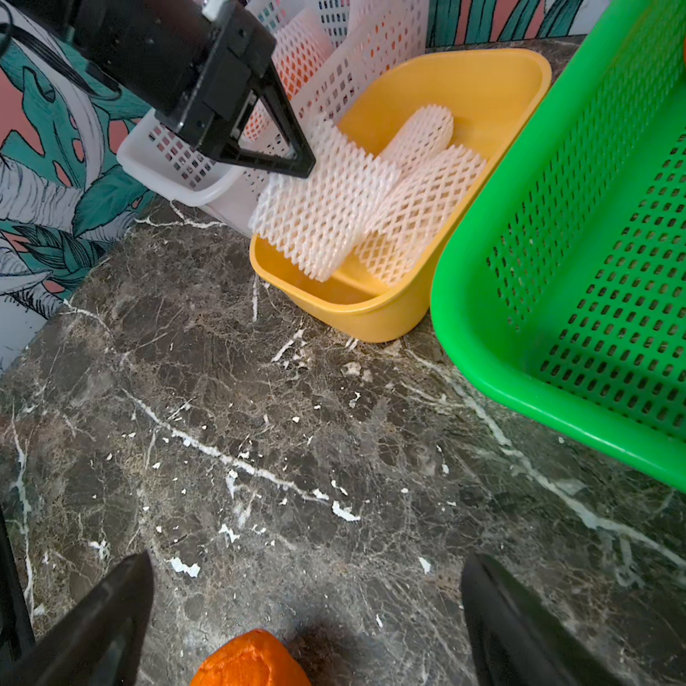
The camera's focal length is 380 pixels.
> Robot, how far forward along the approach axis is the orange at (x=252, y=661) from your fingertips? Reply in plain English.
The forward distance from the fingertips along the gripper's pointing direction to the orange at (x=252, y=661) is 1.8 inches.
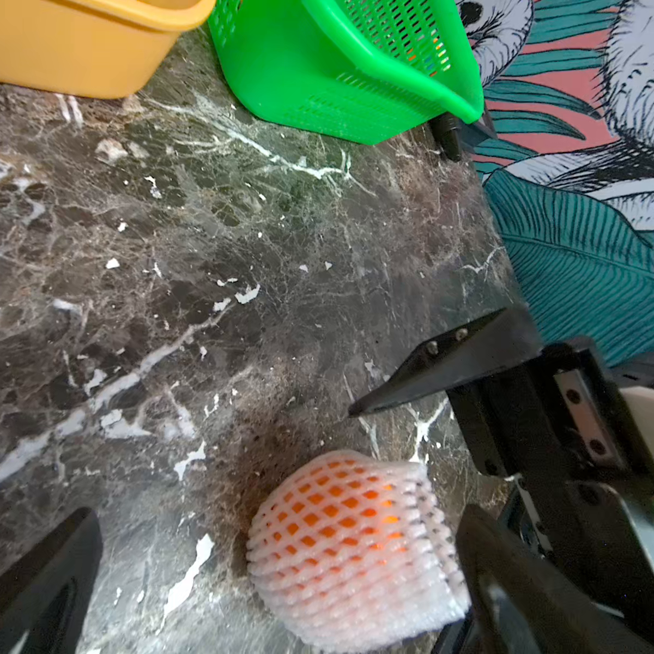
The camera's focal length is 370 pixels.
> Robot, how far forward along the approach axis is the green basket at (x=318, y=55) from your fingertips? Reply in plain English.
The forward distance from the fingertips along the gripper's pointing direction to the green basket at (x=318, y=55) is 7.5 inches.
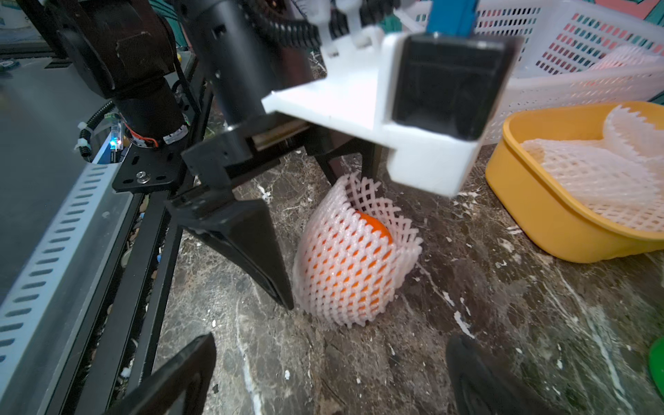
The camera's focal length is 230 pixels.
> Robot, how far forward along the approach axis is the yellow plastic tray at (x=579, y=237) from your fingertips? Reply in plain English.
The forward distance from the fingertips along the gripper's pointing direction to the yellow plastic tray at (x=579, y=237) is 4.3 inches.
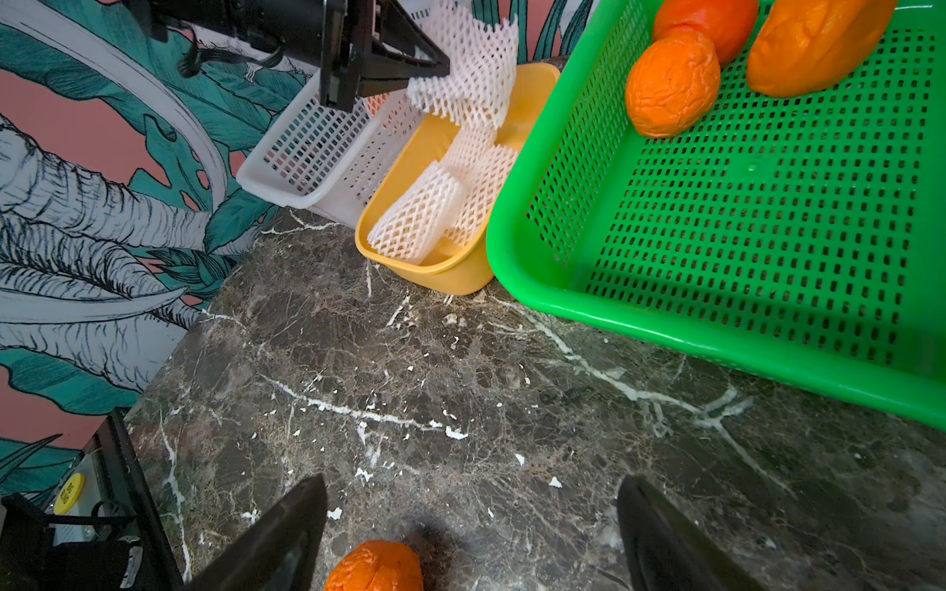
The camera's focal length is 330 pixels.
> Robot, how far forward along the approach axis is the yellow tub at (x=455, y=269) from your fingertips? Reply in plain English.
The forward distance from the fingertips along the gripper's pointing direction to the yellow tub at (x=455, y=269) is 7.9 inches.
